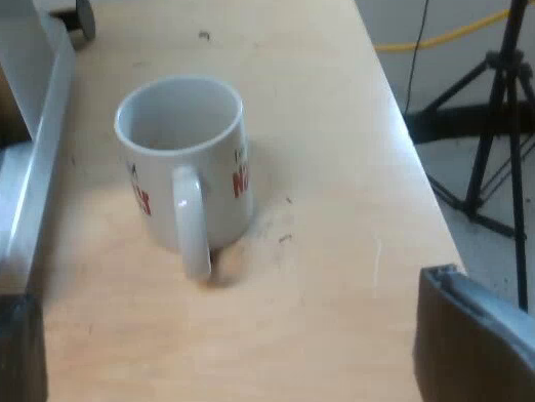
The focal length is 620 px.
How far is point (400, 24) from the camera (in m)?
1.320
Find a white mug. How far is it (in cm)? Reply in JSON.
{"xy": [183, 163], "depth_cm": 36.4}
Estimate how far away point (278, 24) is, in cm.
63.1
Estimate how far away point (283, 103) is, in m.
0.537
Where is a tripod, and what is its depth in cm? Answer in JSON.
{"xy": [499, 122], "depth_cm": 120.4}
